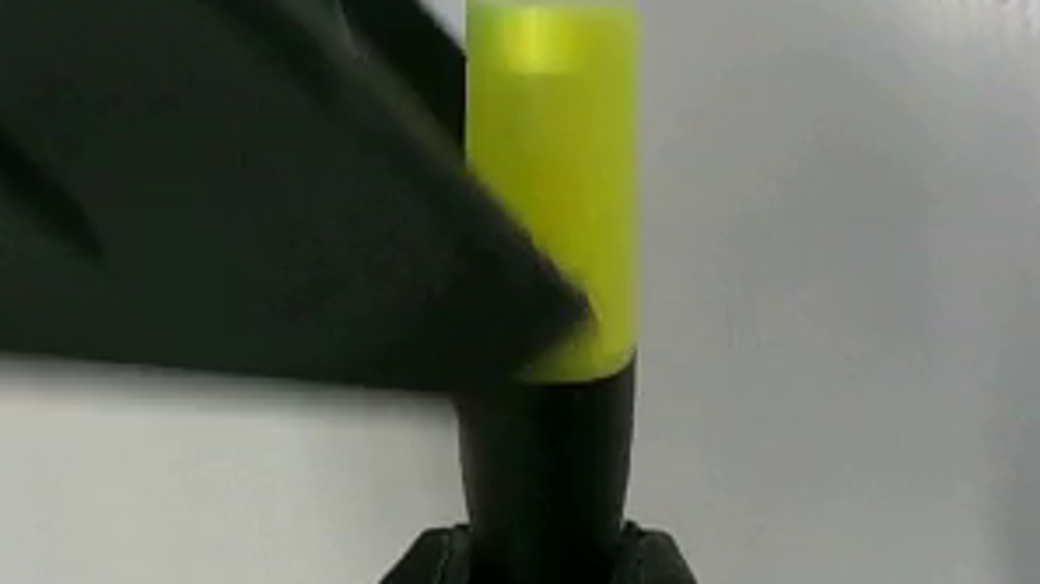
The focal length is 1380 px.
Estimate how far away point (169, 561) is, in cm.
48.8
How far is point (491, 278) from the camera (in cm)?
10.0
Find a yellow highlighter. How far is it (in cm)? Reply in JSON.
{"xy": [544, 61], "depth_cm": 11.2}
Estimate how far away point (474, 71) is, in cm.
11.7
